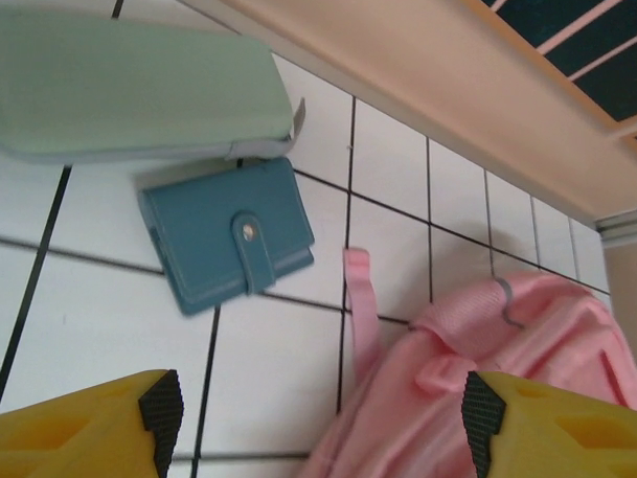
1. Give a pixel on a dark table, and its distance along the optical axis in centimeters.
I don't see a dark table.
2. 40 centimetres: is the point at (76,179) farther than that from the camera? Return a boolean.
False
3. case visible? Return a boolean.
True
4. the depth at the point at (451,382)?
The camera depth at the point at (451,382) is 26.4 centimetres.
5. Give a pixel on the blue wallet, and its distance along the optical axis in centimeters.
(227,248), 25.6 centimetres
